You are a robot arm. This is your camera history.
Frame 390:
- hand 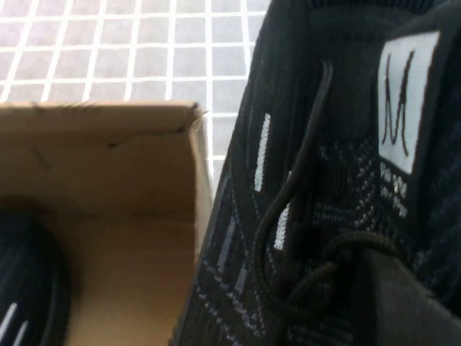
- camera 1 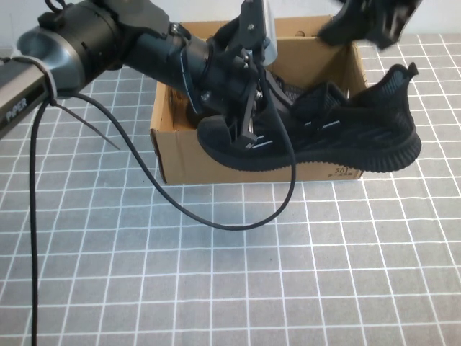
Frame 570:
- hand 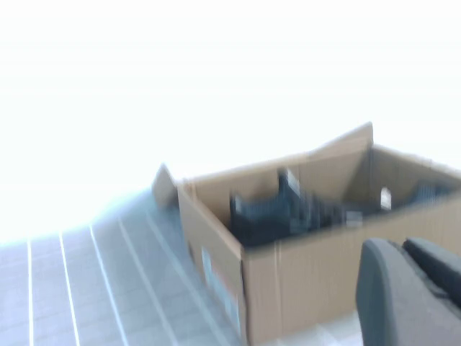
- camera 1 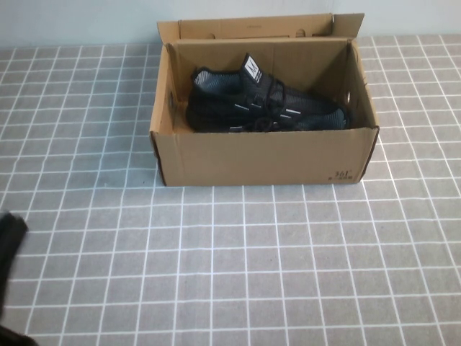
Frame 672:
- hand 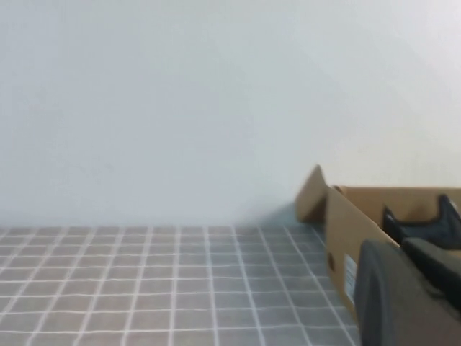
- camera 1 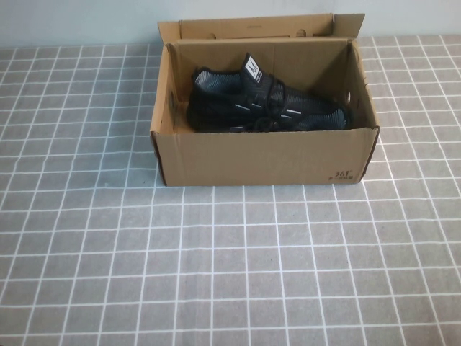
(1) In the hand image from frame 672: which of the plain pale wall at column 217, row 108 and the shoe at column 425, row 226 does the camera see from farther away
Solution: The plain pale wall
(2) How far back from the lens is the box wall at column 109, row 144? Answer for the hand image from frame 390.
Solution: 259 millimeters
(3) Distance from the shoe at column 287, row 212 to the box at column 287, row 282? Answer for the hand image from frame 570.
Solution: 143 millimeters
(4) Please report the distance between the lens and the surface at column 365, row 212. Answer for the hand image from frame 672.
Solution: 592 millimeters
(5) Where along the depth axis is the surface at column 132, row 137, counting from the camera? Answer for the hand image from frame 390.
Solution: 252 millimeters
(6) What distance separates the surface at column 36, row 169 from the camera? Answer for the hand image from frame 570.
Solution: 671 millimeters
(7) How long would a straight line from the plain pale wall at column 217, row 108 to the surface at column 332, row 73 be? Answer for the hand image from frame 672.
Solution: 194 millimeters
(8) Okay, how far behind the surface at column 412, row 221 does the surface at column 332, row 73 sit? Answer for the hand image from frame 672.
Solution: 106 millimeters
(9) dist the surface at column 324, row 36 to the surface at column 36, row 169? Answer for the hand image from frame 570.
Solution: 512 millimeters
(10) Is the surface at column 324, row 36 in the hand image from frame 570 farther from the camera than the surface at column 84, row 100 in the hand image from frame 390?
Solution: Yep
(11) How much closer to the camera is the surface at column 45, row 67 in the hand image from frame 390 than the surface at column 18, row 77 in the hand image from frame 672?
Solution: 233 millimeters
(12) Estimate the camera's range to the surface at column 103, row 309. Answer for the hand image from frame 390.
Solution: 306 millimeters
